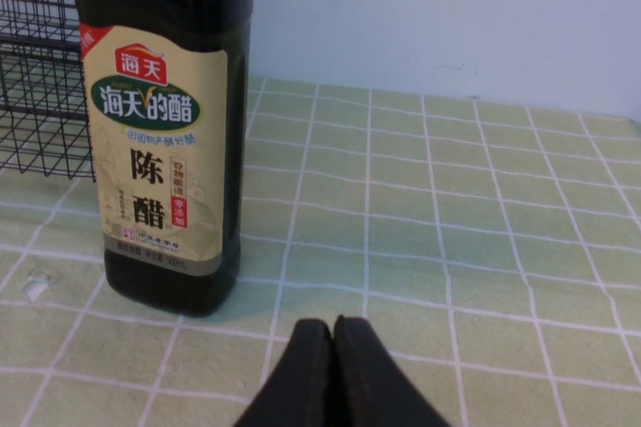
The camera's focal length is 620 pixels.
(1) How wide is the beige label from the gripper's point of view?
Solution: about 0.063 m
